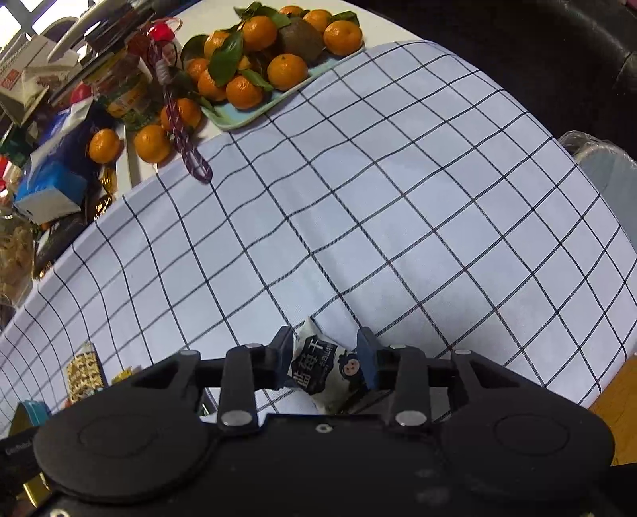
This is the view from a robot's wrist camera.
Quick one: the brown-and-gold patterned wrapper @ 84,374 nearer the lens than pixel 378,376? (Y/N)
N
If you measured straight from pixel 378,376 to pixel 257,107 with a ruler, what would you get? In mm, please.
264 mm
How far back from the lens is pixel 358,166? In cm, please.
21.9 cm
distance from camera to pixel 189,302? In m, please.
0.212 m
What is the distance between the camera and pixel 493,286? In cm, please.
17.4 cm
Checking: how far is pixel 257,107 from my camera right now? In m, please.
0.257 m
